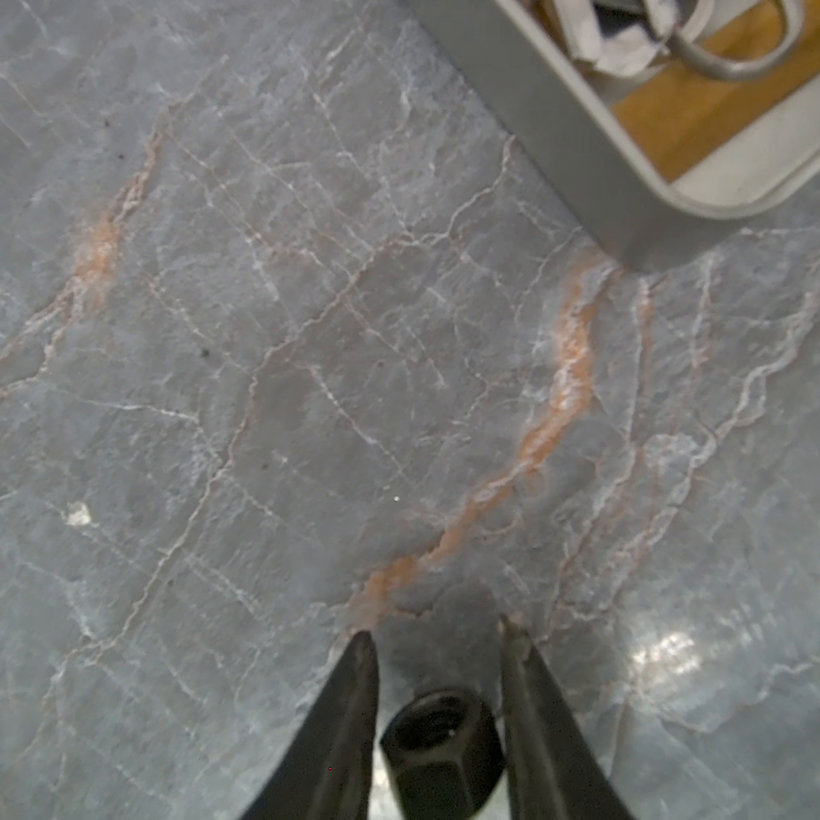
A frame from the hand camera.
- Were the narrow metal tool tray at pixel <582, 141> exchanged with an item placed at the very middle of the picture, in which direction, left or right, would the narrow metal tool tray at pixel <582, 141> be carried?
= left
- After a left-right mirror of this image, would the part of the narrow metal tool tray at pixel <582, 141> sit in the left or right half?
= left
